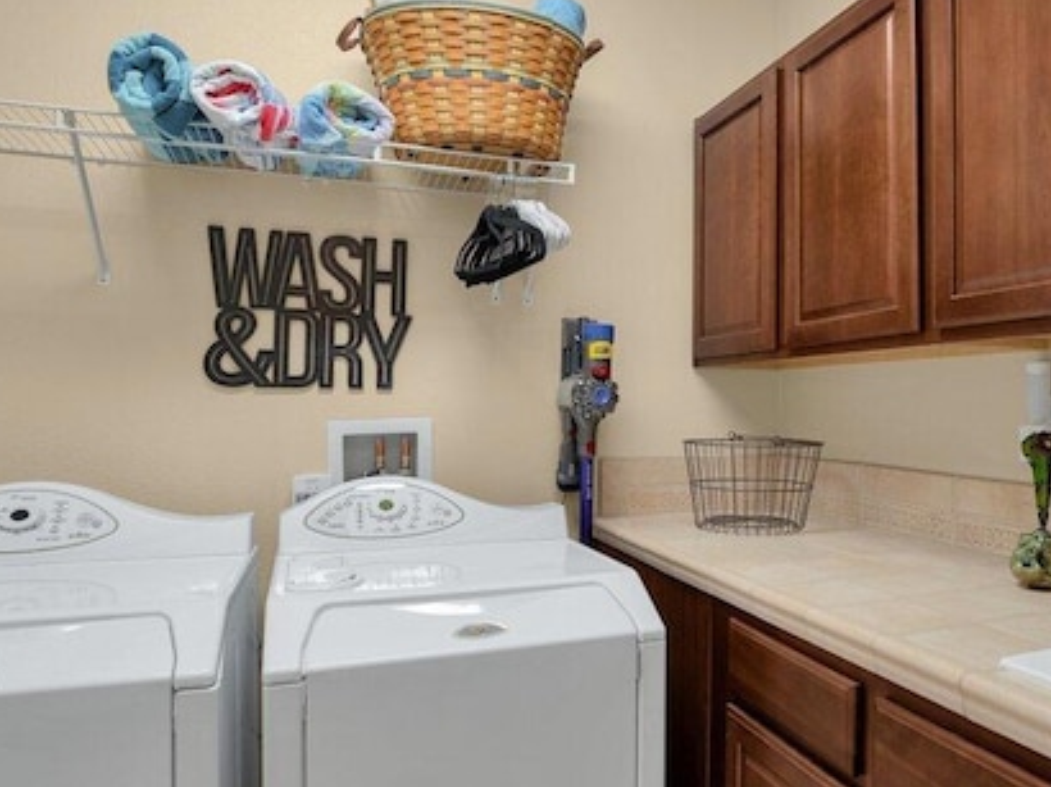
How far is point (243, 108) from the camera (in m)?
1.620
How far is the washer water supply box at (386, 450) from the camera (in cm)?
204.1
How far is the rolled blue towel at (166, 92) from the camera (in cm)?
156.7
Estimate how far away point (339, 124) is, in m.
1.715
